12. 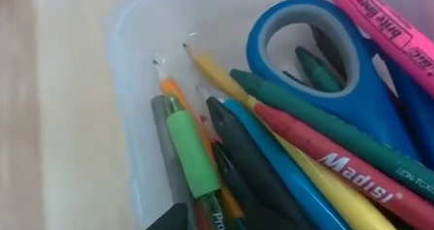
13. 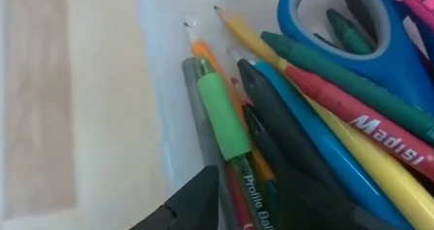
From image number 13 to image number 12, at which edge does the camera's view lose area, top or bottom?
bottom
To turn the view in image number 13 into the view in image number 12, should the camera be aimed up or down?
up
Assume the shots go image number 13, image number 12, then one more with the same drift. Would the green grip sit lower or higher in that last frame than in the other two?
lower
